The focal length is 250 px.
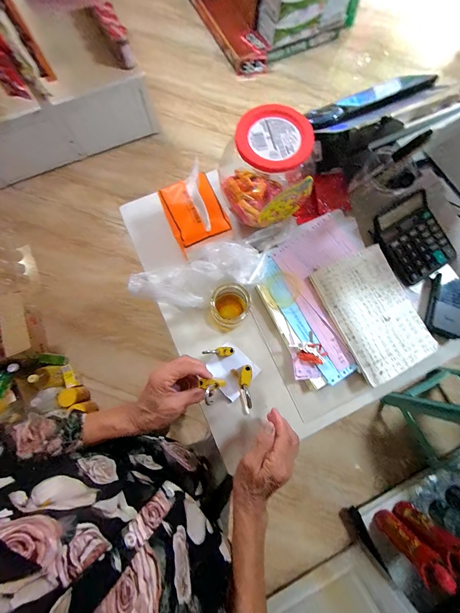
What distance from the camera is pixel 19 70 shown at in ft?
3.317

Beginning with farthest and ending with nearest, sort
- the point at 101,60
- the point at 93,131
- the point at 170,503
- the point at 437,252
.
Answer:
the point at 93,131 > the point at 101,60 > the point at 437,252 > the point at 170,503

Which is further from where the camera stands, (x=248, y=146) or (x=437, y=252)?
(x=437, y=252)

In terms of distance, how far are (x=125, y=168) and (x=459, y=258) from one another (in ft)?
5.423

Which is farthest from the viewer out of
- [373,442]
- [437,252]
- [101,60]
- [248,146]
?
[101,60]

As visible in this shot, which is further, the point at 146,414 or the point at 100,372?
the point at 100,372

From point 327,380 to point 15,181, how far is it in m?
1.982

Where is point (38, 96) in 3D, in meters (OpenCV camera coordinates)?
(-0.865, -0.947, 1.135)

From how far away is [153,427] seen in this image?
1.080 ft

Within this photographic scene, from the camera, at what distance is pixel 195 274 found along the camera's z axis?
42.6 centimetres

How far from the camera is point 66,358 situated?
119.6cm

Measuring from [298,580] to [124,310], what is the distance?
1.367 metres

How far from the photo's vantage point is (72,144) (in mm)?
1429

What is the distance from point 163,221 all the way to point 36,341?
3.645ft

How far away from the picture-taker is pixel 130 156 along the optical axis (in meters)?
1.510

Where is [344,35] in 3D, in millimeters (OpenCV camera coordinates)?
(792, -1875, 1738)

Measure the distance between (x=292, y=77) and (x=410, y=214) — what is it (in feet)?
6.442

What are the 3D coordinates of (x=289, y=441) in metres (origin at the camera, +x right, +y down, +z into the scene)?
(0.081, 0.184, 0.341)

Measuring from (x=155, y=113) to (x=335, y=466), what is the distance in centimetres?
205.5

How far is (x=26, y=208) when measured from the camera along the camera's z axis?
1.506 meters

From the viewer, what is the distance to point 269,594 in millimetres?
962

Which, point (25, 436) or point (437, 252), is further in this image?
point (437, 252)

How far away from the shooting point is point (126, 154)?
4.921 ft
